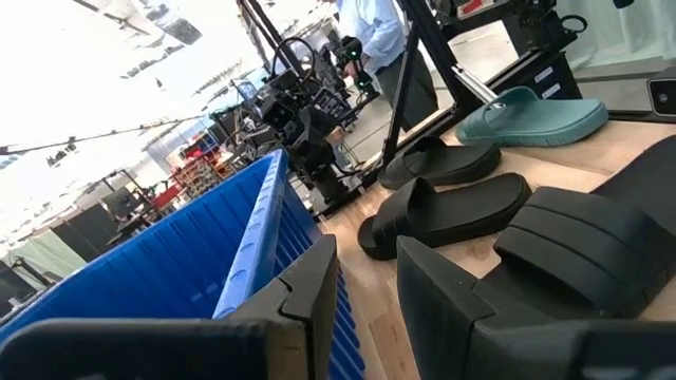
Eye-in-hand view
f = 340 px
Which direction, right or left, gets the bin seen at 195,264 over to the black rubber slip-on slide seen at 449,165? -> right
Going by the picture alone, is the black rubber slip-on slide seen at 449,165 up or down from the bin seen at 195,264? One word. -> up
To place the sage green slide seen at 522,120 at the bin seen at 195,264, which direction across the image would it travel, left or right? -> left
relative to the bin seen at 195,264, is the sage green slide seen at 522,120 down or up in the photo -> up
